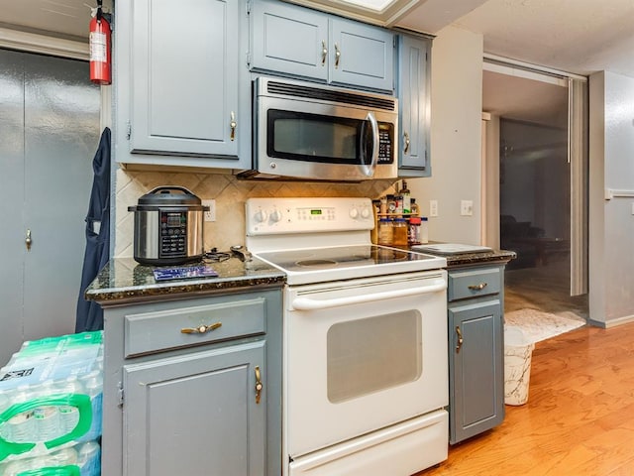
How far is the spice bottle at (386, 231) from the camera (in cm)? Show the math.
Opposite edges: (386, 217), (385, 245)
Real span ≈ 16.7 cm
Span in the image = √((386 − 385)² + (245 − 217)²) = 28 px
Focal length ≈ 360 px
Distance from the camera = focal length × real span / span in the image = 360 × 16.7 / 28 = 214.7 cm
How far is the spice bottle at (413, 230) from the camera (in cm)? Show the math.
Opposite edges: (414, 216), (414, 245)
Real span ≈ 16.9 cm
Span in the image = 245 − 216 = 29 px
Distance from the camera = focal length × real span / span in the image = 360 × 16.9 / 29 = 209.8 cm
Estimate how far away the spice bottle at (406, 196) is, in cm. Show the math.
Opposite edges: (403, 179), (408, 214)
Real span ≈ 21.2 cm
Span in the image = √((408 − 403)² + (214 − 179)²) = 35 px
Distance from the camera = focal length × real span / span in the image = 360 × 21.2 / 35 = 218.1 cm
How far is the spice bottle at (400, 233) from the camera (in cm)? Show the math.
Opposite edges: (401, 217), (401, 248)
Real span ≈ 17.8 cm
Span in the image = 248 − 217 = 31 px
Distance from the camera = focal length × real span / span in the image = 360 × 17.8 / 31 = 206.7 cm
